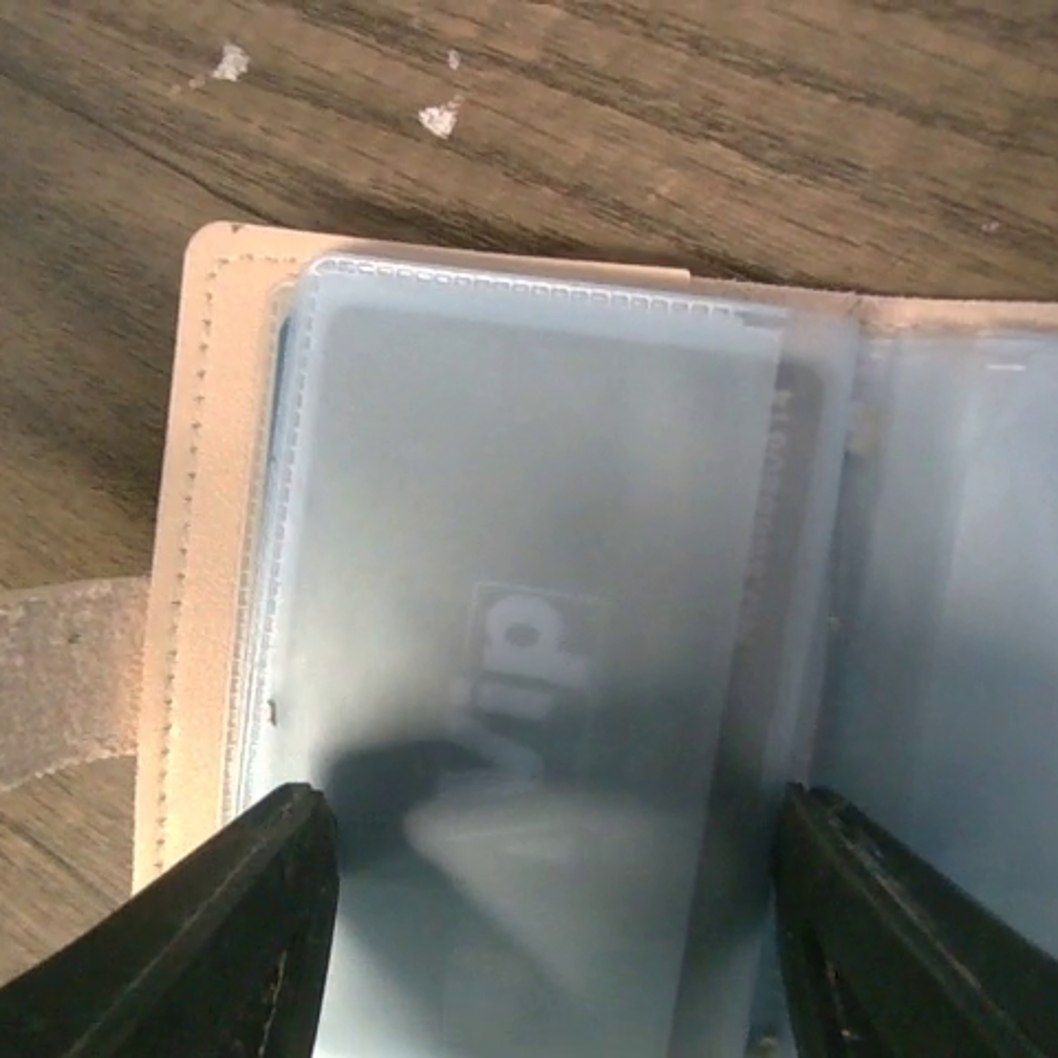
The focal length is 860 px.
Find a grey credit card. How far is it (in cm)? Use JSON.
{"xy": [516, 490], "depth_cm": 9.1}
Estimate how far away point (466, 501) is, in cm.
9.1
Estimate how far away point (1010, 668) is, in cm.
8.9
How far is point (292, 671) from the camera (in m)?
0.10
